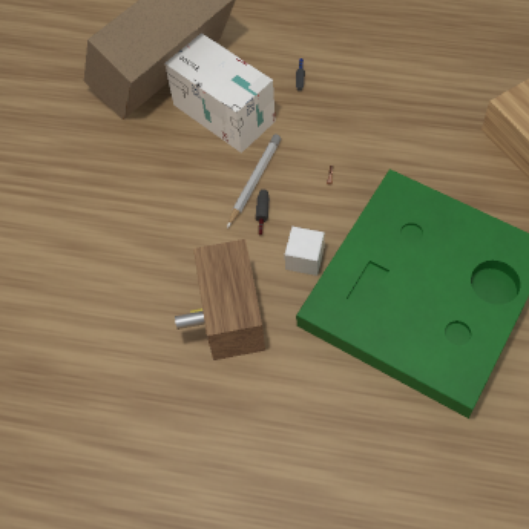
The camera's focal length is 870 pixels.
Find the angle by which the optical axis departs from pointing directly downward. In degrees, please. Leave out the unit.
28
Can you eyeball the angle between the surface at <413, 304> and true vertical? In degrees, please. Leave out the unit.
90
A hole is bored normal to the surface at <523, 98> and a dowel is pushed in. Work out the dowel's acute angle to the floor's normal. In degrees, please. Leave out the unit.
0
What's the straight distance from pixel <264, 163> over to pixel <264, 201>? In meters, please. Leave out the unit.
0.04
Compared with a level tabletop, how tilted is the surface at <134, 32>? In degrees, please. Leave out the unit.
22
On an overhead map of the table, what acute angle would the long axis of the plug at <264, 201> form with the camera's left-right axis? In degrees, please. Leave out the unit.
86
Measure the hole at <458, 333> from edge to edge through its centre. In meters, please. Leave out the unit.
0.02
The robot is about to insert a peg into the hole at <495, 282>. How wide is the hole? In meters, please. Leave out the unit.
0.04
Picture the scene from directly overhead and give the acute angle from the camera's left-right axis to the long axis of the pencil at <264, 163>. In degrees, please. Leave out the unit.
65
